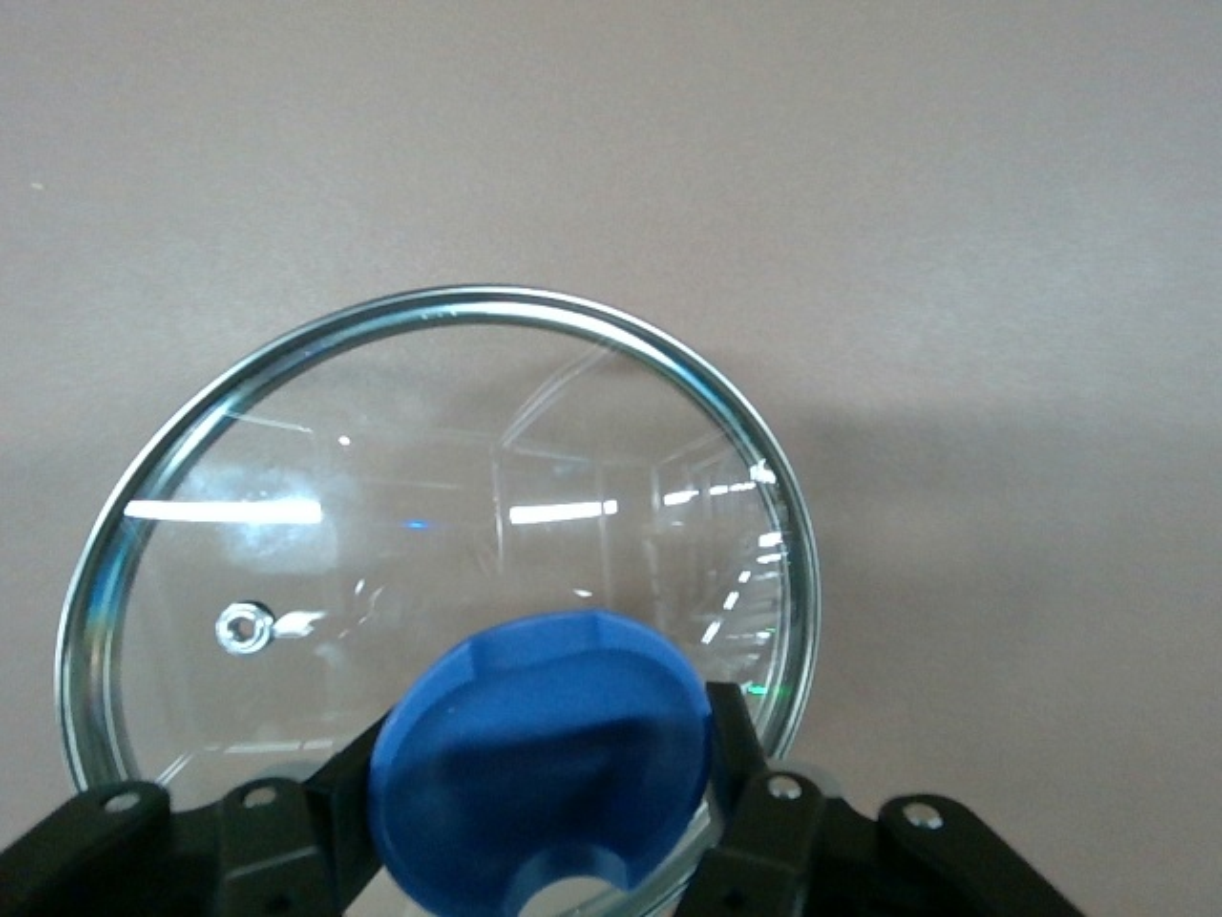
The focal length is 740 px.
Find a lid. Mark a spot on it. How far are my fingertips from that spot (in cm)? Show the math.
Where the fingertips would meet: pixel (570, 746), depth ≈ 16.4 cm
Lid: pixel (440, 467), depth ≈ 26.5 cm
Forward = object depth − fingertip depth = 26.5 − 16.4 = 10.1 cm
Right of the fingertips ≈ -5.3 cm
Down from the fingertips ≈ -6.2 cm
Straight-line distance = √(forward² + right² + down²) = √(10.1² + (-5.3)² + (-6.2)²) = 13.0 cm
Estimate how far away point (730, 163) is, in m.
0.260
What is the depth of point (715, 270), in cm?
26.3
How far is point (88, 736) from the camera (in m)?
0.183
